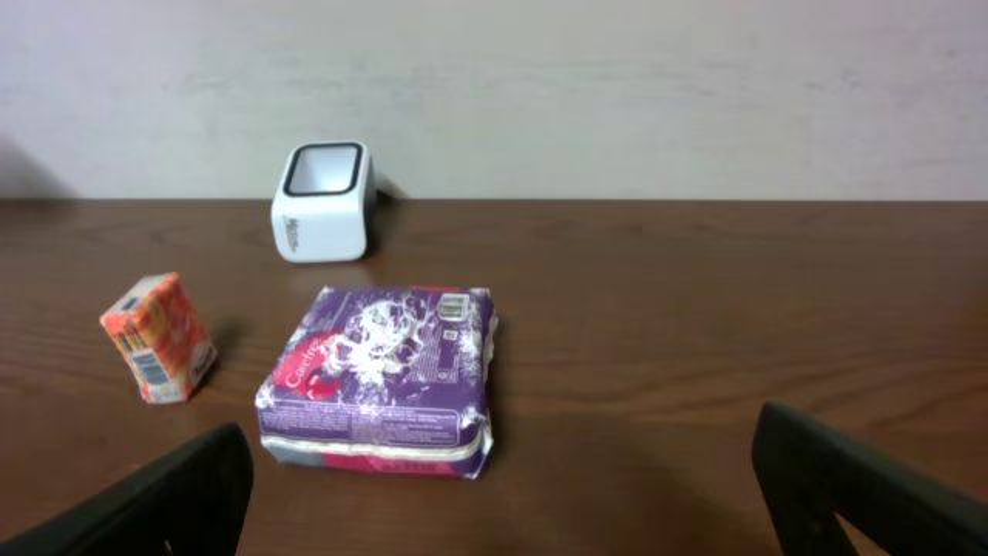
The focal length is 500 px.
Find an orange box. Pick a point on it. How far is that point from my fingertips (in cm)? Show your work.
Where the fingertips would meet: at (488, 460), depth ≈ 9.5 cm
Orange box: at (156, 331), depth ≈ 30.8 cm
Ahead = object depth − fingertip depth = 30.8 − 9.5 = 21.3 cm
Right of the fingertips ≈ -20.6 cm
Down from the fingertips ≈ -0.1 cm
Total distance = √(ahead² + right² + down²) = √(21.3² + (-20.6)² + (-0.1)²) = 29.6 cm
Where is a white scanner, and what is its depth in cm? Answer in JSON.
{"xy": [324, 195], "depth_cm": 46.5}
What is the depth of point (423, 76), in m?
0.537
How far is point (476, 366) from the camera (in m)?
0.275
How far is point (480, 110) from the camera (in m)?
0.551
